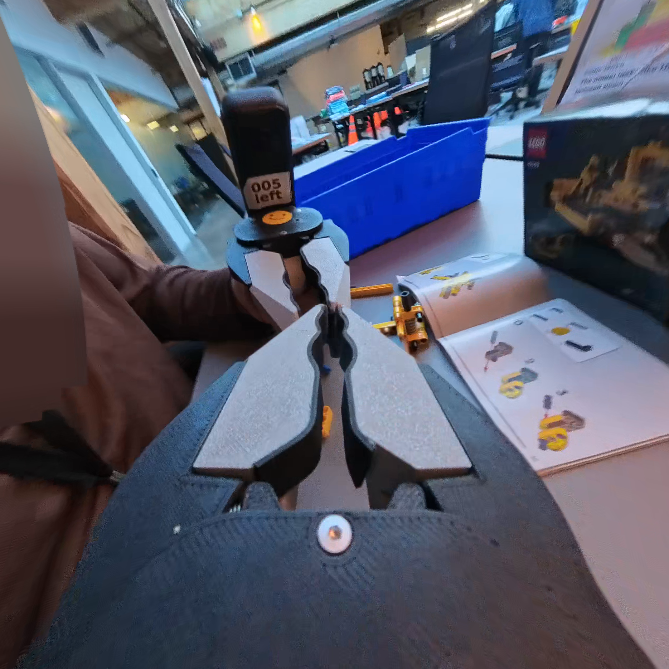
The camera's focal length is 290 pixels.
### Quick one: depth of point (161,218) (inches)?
approx. 164.0 in

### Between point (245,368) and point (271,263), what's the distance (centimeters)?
approx. 12.8 cm

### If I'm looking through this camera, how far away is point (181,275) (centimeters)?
approx. 36.5 cm

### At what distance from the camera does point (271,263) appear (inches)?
approx. 8.0 in

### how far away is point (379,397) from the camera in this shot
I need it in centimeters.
approx. 8.3 cm

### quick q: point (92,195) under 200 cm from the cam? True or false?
true

